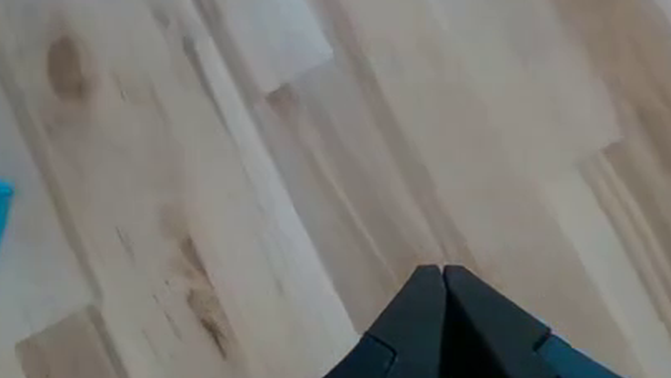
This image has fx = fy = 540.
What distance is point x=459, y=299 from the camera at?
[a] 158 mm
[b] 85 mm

[b]

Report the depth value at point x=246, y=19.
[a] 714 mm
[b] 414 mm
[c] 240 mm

[c]

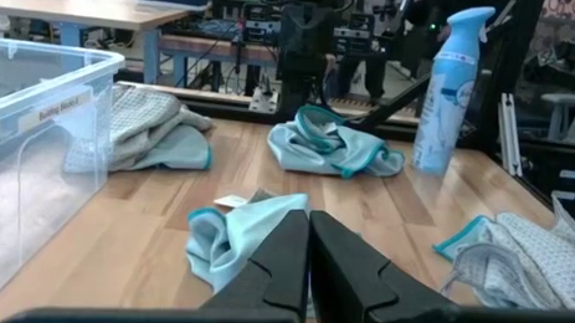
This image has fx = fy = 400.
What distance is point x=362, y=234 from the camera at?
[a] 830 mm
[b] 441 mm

[b]

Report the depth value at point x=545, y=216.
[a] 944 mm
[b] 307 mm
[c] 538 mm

[c]

